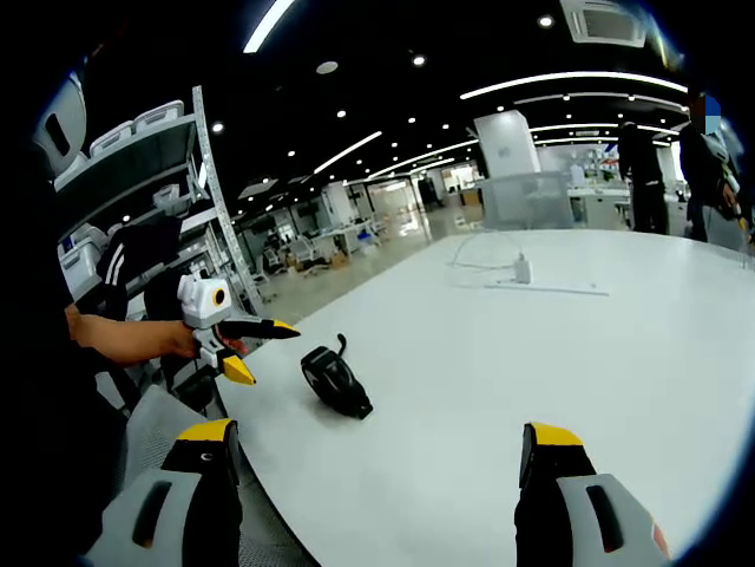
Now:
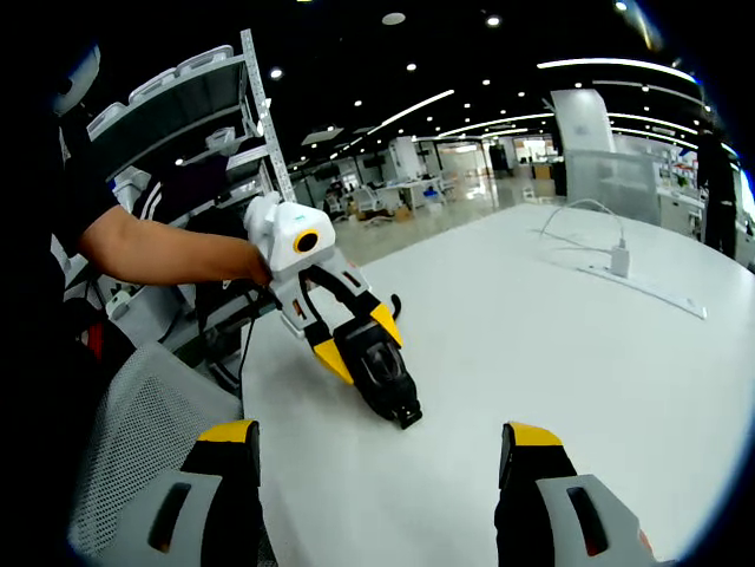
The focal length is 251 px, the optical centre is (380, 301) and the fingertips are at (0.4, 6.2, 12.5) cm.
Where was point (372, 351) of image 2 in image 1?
[330, 366]
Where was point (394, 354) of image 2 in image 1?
[345, 368]
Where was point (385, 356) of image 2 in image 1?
[339, 368]
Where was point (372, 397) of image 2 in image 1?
[333, 401]
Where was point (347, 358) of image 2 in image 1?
[314, 375]
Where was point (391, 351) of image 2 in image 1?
[343, 366]
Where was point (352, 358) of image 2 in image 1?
[317, 373]
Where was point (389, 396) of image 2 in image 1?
[346, 398]
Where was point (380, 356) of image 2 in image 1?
[336, 368]
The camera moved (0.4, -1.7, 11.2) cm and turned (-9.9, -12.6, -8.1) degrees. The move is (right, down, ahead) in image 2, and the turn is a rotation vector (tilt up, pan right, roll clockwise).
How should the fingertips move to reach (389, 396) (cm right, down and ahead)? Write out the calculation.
In image 1: (346, 398)
Lens distortion: small
Corrected for the turn = (346, 398) rotated by (9.9, 12.6, 8.1) degrees = (392, 349)
Parallax in y = 349 − 396 = -47 px
Pixels from centre = 349 − 301 = 48 px
Depth = (focal length × move down − pixels from centre × move ahead) ÷ parallax = (251 × (-1.7) − 48 × 11.2) ÷ (-47) = (-426.7 − 537.6) ÷ (-47) = -964.3 ÷ (-47) = 20.5 cm
Right of the camera ≈ 0.8 cm
Down from the camera ≈ 8.1 cm
From the fingertips = (right, down, depth) − fingertips = (0.8, 8.1, 20.5) − (0.4, 6.2, 12.5) = (0.4, 1.9, 8.0) cm
Would closing now pinch that exact spot? no
